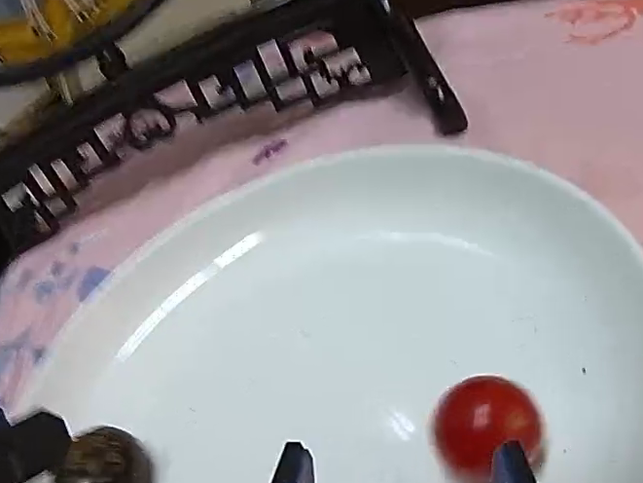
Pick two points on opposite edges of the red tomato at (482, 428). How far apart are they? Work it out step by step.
Actual span ~ 2.9 cm
Edge pixels: (437, 447), (535, 407)
Span in the image = sqrt((535 - 437)**2 + (447 - 407)**2) = 106 px
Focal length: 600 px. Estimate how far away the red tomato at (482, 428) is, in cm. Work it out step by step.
Depth = focal length * actual span / span in the image = 600 * 2.9 / 106 = 16.4 cm
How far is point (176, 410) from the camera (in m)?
0.235
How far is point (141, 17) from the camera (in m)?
0.319
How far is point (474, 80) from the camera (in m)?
0.365
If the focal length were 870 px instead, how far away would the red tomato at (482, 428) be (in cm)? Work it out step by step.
Depth = focal length * actual span / span in the image = 870 * 2.9 / 106 = 23.8 cm
